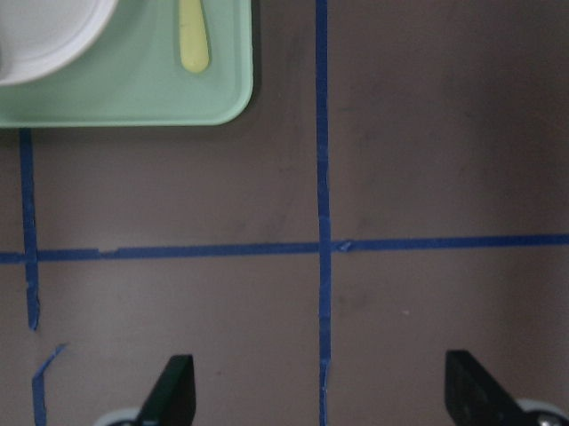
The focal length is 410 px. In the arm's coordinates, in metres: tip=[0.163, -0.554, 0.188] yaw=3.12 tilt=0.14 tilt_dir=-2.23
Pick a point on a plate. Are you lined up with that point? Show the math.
Plate: pixel (44, 33)
Going straight down, the gripper lands at: (283, 283)
Error right in the image ≈ -0.185 m
Error up in the image ≈ 0.207 m
Image right, in the arm's axes = (cos(yaw), sin(yaw)) = (cos(3.12), sin(3.12)) = (-1.000, 0.022)
Image up, in the arm's axes = (-sin(yaw), cos(yaw)) = (-0.022, -1.000)
Move = error right × image right + error up × image up = -0.185 × (-1.000, 0.022) + 0.207 × (-0.022, -1.000) = (0.180, -0.211) m
Goal = tip + move = (0.163, -0.554) + (0.180, -0.211) = (0.343, -0.765) m
Length of the move = √(0.180² + (-0.211)²) = 0.277 m
Lined up (within 0.02 m)? 0.277 ≥ 0.02, so no
